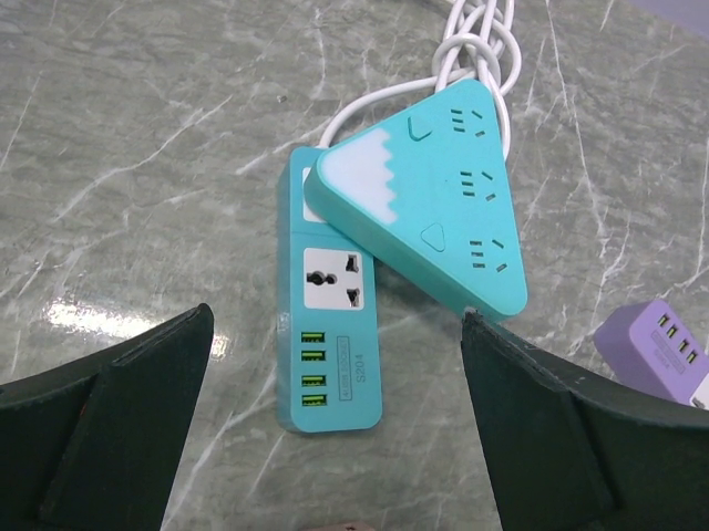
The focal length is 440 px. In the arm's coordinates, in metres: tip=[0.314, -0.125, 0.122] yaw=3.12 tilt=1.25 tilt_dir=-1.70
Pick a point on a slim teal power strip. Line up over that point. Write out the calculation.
Slim teal power strip: at (328, 387)
Going straight down, the gripper lands at: (292, 352)
Gap right in the picture: about 0.019 m
Gap up in the picture: about -0.016 m
Picture right, in the arm's axes = (cos(yaw), sin(yaw)) = (cos(3.12), sin(3.12)) = (-1.000, 0.022)
Picture up, in the arm's axes = (-sin(yaw), cos(yaw)) = (-0.022, -1.000)
Move = gap right * picture right + gap up * picture up = 0.019 * (-1.000, 0.022) + (-0.016) * (-0.022, -1.000) = (-0.019, 0.016) m
Target = tip + move = (0.314, -0.125) + (-0.019, 0.016) = (0.295, -0.109) m
Length of the move = sqrt((-0.019)^2 + 0.016^2) = 0.025 m
Lined up before moving (within 0.02 m)? 0.025 >= 0.02, so no
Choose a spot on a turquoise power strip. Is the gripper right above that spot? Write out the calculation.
Turquoise power strip: at (414, 187)
Going straight down, the gripper lands at: (292, 352)
Gap right in the picture: about 0.053 m
Gap up in the picture: about 0.086 m
Picture right, in the arm's axes = (cos(yaw), sin(yaw)) = (cos(3.12), sin(3.12)) = (-1.000, 0.022)
Picture up, in the arm's axes = (-sin(yaw), cos(yaw)) = (-0.022, -1.000)
Move = gap right * picture right + gap up * picture up = 0.053 * (-1.000, 0.022) + 0.086 * (-0.022, -1.000) = (-0.055, -0.085) m
Target = tip + move = (0.314, -0.125) + (-0.055, -0.085) = (0.259, -0.210) m
Length of the move = sqrt((-0.055)^2 + (-0.085)^2) = 0.101 m
Lined up (within 0.02 m)? 0.101 >= 0.02, so no
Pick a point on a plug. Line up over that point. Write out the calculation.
Plug: at (650, 351)
Going straight down, the gripper lands at: (292, 352)
Gap right in the picture: about 0.242 m
Gap up in the picture: about 0.016 m
Picture right, in the arm's axes = (cos(yaw), sin(yaw)) = (cos(3.12), sin(3.12)) = (-1.000, 0.022)
Picture up, in the arm's axes = (-sin(yaw), cos(yaw)) = (-0.022, -1.000)
Move = gap right * picture right + gap up * picture up = 0.242 * (-1.000, 0.022) + 0.016 * (-0.022, -1.000) = (-0.242, -0.011) m
Target = tip + move = (0.314, -0.125) + (-0.242, -0.011) = (0.072, -0.136) m
Length of the move = sqrt((-0.242)^2 + (-0.011)^2) = 0.242 m
Lined up before moving (within 0.02 m)? 0.242 >= 0.02, so no
